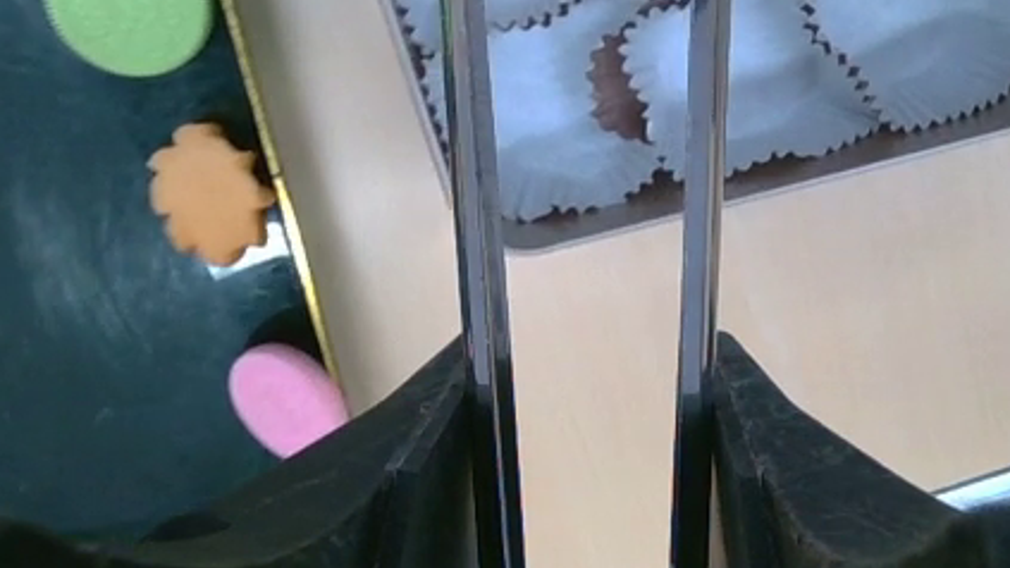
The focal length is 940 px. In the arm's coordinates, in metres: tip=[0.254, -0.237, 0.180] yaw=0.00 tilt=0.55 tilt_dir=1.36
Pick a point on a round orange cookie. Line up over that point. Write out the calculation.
Round orange cookie: at (208, 194)
Where the gripper would land: (559, 138)
Error right in the picture ~ -0.105 m
Error up in the picture ~ -0.015 m
Picture right, in the arm's axes = (cos(yaw), sin(yaw)) = (cos(0.00), sin(0.00)) = (1.000, 0.000)
Picture up, in the arm's axes = (-sin(yaw), cos(yaw)) = (0.000, 1.000)
Move = error right * picture right + error up * picture up = -0.105 * (1.000, 0.000) + (-0.015) * (0.000, 1.000) = (-0.105, -0.015) m
Target = tip + move = (0.254, -0.237) + (-0.105, -0.015) = (0.149, -0.252) m
Distance to move = sqrt((-0.105)**2 + (-0.015)**2) = 0.106 m
Lined up to begin with (within 0.02 m)? 0.106 >= 0.02, so no
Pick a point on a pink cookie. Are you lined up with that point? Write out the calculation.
Pink cookie: at (287, 402)
Where the gripper would land: (559, 138)
Error right in the picture ~ -0.093 m
Error up in the picture ~ -0.089 m
Picture right, in the arm's axes = (cos(yaw), sin(yaw)) = (cos(0.00), sin(0.00)) = (1.000, 0.000)
Picture up, in the arm's axes = (-sin(yaw), cos(yaw)) = (0.000, 1.000)
Move = error right * picture right + error up * picture up = -0.093 * (1.000, 0.000) + (-0.089) * (0.000, 1.000) = (-0.093, -0.089) m
Target = tip + move = (0.254, -0.237) + (-0.093, -0.089) = (0.161, -0.326) m
Distance to move = sqrt((-0.093)**2 + (-0.089)**2) = 0.129 m
Lined up (within 0.02 m)? 0.129 >= 0.02, so no
